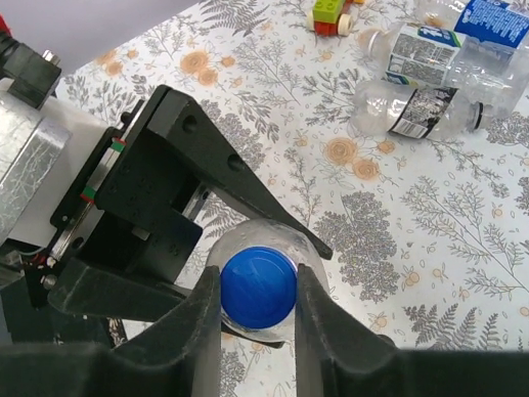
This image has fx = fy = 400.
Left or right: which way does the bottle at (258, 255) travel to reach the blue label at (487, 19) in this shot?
right
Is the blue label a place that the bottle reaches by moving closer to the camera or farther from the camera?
farther
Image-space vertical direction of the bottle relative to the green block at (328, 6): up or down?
down
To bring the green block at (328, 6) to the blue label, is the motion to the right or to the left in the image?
right
